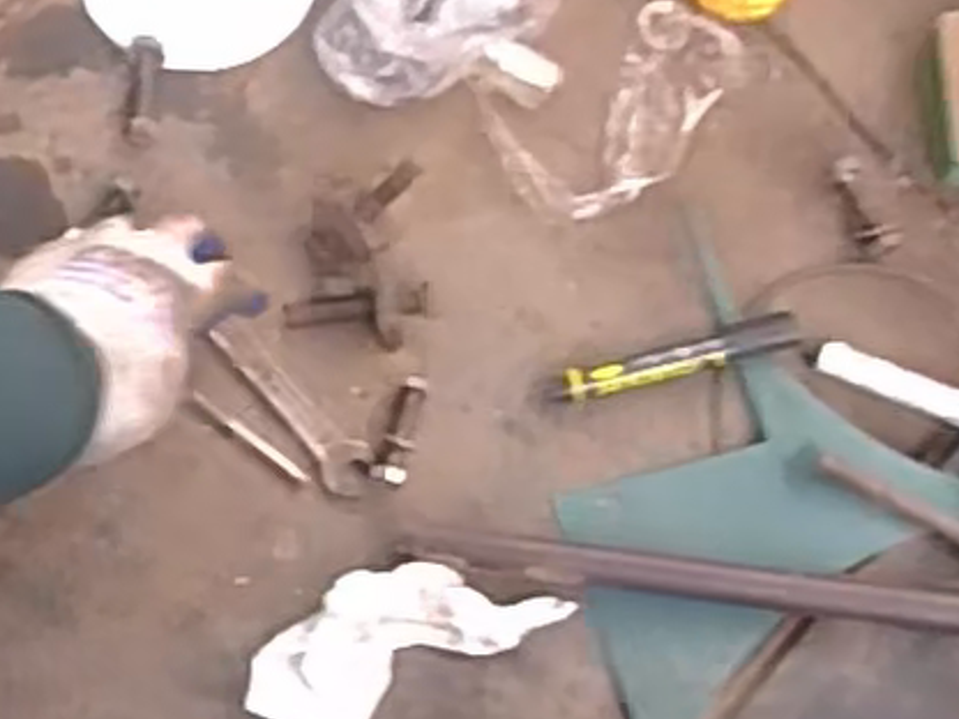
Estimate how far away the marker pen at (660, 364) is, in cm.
75.6
